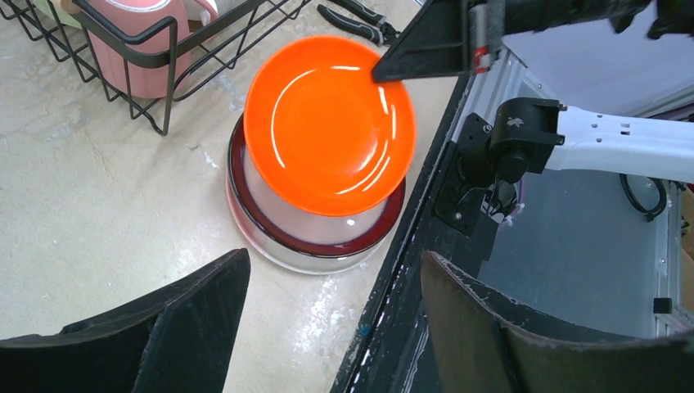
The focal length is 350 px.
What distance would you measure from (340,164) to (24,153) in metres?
0.283

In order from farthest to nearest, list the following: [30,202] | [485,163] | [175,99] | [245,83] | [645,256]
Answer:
[645,256] > [485,163] > [245,83] > [175,99] > [30,202]

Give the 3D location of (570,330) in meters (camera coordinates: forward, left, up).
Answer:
(0.068, -0.043, -0.026)

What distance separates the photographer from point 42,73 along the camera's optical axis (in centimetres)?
33.4

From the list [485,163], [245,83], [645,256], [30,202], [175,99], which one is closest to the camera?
[30,202]

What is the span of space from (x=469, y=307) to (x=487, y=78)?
2.029ft

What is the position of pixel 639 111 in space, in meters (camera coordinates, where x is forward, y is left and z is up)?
(0.652, -0.538, 0.161)

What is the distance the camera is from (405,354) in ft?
1.362

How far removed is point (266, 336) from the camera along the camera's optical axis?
36.0 centimetres

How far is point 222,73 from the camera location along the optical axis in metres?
0.413

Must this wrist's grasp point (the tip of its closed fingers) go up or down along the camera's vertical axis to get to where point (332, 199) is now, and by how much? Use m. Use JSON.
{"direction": "up", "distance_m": 0.023}

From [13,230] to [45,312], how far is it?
0.245ft

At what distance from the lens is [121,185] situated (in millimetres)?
338

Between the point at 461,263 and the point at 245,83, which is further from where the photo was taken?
the point at 461,263

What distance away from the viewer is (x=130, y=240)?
0.331 meters

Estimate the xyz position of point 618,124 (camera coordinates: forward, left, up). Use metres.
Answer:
(0.388, -0.297, 0.082)

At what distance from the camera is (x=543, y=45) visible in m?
0.634

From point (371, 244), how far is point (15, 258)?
12.36 inches

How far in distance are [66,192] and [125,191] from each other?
46 millimetres

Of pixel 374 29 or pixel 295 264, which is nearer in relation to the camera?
pixel 295 264

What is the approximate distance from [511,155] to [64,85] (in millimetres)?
477

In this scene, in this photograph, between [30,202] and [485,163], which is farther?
[485,163]

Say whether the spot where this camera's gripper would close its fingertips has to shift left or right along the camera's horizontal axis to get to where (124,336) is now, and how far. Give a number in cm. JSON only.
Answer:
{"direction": "left", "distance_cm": 3.6}

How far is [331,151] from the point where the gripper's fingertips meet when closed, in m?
0.174

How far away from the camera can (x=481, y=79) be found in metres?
0.612

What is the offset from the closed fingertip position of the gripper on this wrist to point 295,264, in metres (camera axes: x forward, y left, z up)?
(0.231, 0.052, -0.046)

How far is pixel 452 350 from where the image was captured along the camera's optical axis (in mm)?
101
